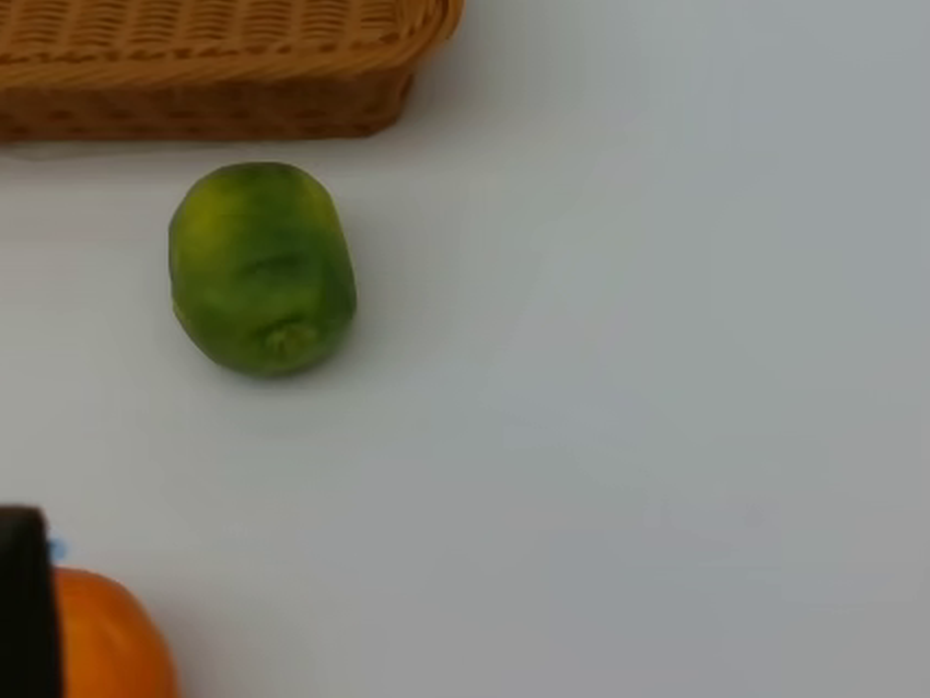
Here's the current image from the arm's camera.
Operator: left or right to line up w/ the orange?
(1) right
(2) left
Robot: (2)
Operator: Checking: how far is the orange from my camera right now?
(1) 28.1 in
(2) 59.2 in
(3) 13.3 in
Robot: (3)
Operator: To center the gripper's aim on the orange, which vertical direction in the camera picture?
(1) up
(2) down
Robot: (2)
